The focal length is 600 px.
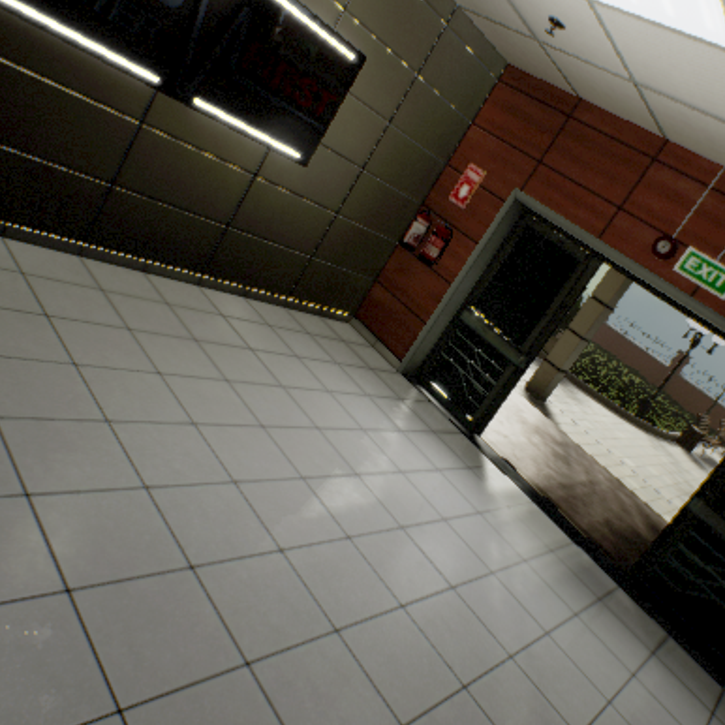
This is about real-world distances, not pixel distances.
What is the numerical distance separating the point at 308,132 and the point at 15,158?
2.12 m

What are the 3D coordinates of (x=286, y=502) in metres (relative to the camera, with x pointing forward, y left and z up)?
(3.49, 0.40, -0.78)

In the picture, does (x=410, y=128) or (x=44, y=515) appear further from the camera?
(x=410, y=128)

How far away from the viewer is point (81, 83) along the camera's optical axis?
13.7 ft

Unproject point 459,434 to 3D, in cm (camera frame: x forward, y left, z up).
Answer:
(586, -98, -71)

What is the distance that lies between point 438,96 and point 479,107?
2.08 ft

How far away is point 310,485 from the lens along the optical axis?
12.3ft

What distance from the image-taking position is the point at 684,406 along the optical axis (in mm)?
25772

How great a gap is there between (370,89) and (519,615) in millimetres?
4448

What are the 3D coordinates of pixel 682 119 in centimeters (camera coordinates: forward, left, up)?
(418, -241, 183)

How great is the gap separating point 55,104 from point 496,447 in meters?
4.59

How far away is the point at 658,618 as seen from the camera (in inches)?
182

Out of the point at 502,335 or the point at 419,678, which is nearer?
the point at 419,678

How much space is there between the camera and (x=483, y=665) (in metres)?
3.10

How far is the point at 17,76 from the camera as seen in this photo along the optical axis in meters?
3.98

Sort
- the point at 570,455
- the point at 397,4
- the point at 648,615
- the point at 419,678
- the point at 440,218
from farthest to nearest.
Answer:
1. the point at 570,455
2. the point at 440,218
3. the point at 397,4
4. the point at 648,615
5. the point at 419,678

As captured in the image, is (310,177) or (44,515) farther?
(310,177)

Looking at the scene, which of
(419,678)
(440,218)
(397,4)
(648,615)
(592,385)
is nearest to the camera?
(419,678)

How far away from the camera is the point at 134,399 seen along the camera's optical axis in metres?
3.62

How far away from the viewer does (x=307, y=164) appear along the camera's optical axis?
5418mm

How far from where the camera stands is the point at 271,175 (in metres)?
5.35

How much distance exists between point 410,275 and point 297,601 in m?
4.35

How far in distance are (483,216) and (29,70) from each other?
3.87 m
